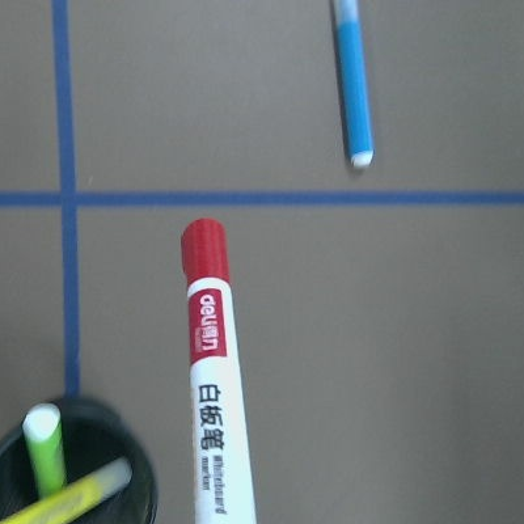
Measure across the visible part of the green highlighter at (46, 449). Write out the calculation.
Real size ≈ 1.7 cm
Edge pixels: (29, 451), (61, 448)
Size in the image = √((61 − 29)² + (451 − 448)²) = 32 px
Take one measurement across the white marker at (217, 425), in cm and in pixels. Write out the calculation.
Real size ≈ 1.5 cm
Edge pixels: (192, 428), (246, 422)
Size in the image = √((246 − 192)² + (428 − 422)²) = 54 px
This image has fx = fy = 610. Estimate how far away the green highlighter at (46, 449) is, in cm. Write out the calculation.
Depth = focal length × real size ÷ size in the image = 610 × 1.7 ÷ 32 = 32.4 cm
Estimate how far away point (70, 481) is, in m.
0.38
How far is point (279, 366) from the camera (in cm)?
41.9
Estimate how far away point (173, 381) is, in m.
0.41
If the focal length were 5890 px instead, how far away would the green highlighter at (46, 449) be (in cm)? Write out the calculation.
Depth = focal length × real size ÷ size in the image = 5890 × 1.7 ÷ 32 = 312.9 cm
